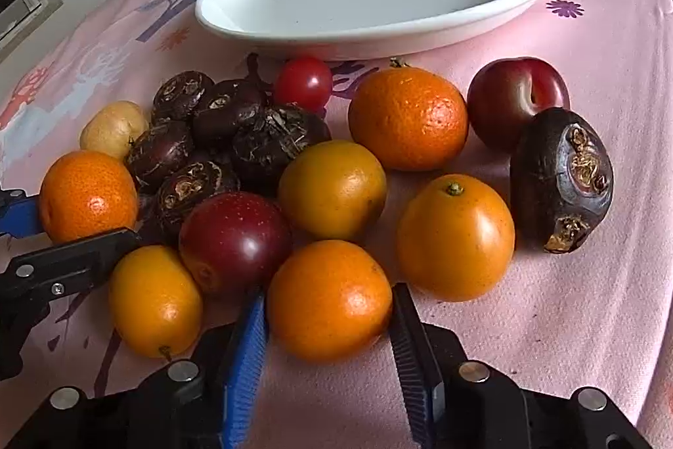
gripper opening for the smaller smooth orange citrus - 3.5 centimetres
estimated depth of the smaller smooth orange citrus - 10.3 centimetres
